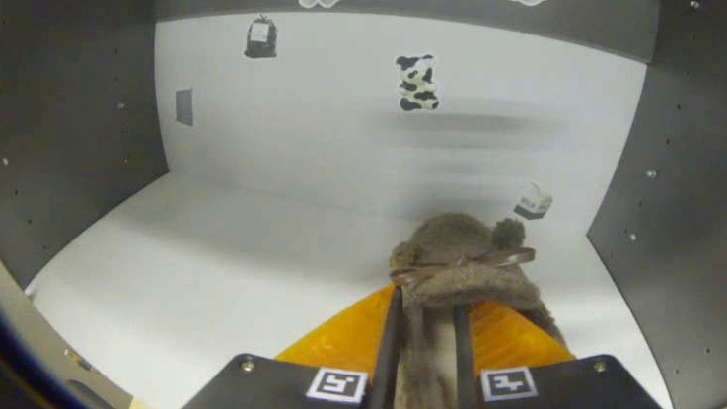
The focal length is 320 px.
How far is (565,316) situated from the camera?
0.20m

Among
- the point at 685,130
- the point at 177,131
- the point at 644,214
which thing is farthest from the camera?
the point at 177,131

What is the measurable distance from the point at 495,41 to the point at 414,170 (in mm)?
139

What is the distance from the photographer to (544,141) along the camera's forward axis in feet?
0.75

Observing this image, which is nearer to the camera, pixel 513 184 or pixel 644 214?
pixel 644 214

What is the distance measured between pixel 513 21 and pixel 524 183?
160 millimetres

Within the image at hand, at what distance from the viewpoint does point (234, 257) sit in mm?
252

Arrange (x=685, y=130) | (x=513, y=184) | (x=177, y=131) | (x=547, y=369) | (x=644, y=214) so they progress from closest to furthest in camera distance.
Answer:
(x=547, y=369), (x=685, y=130), (x=644, y=214), (x=513, y=184), (x=177, y=131)

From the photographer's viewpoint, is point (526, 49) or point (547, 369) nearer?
point (547, 369)

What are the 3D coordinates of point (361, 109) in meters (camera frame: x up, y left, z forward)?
(0.087, 0.003, 0.251)

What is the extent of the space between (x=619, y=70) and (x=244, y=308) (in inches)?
14.17

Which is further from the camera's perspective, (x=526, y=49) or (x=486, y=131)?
(x=486, y=131)

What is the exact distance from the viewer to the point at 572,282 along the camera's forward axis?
0.743ft

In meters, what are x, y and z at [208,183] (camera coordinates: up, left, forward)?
(0.020, 0.182, 0.343)

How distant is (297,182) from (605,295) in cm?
30.7

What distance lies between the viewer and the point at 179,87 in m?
0.28

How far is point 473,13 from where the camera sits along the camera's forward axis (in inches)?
7.22

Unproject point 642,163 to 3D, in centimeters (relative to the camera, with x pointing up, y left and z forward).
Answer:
(2.9, -22.7, 18.7)

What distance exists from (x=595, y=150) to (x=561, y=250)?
0.375 ft

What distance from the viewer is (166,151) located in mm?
340

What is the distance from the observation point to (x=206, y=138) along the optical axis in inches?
12.23

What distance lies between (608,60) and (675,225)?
0.522 feet

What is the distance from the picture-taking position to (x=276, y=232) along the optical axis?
28.2 cm
